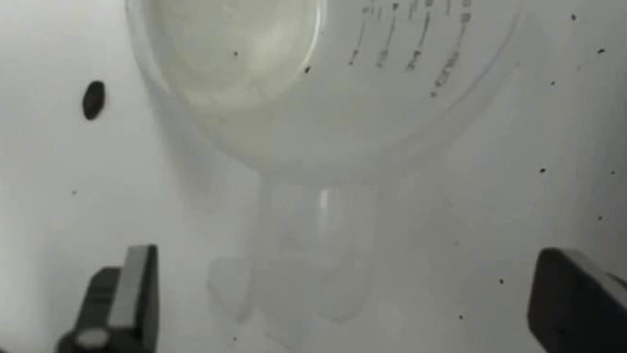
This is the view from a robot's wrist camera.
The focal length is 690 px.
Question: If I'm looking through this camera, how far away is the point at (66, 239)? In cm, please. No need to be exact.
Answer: 21 cm

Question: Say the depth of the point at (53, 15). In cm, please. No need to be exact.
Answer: 20 cm

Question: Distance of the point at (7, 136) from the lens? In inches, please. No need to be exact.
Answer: 8 in

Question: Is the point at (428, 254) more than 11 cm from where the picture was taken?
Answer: yes

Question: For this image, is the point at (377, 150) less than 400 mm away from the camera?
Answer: yes

